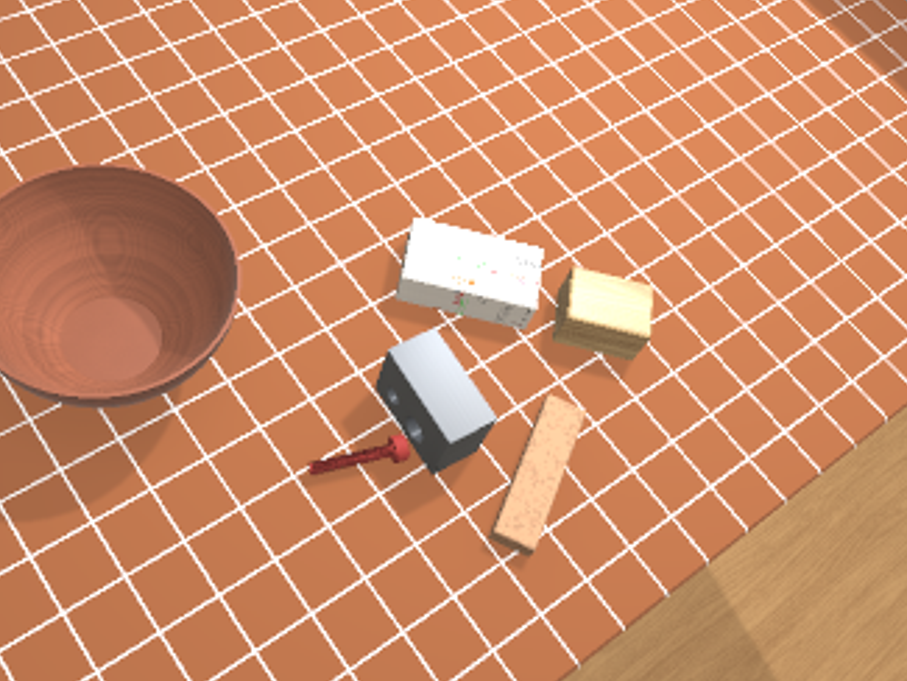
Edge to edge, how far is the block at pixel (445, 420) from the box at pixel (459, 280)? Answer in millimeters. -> 42
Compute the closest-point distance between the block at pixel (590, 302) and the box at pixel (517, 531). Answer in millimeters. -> 43
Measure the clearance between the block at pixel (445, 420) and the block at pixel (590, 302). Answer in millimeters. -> 84
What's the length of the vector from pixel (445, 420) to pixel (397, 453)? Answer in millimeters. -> 38
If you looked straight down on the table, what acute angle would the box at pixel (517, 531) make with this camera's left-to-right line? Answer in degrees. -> 68
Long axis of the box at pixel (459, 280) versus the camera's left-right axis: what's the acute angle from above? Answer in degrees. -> 8
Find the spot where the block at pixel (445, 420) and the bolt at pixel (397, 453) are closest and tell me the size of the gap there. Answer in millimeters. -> 5
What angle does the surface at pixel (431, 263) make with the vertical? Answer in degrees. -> 90
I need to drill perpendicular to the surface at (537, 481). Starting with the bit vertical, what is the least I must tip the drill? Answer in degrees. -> 0
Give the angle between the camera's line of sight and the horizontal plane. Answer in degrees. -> 57
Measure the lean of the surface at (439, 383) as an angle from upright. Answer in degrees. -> 90
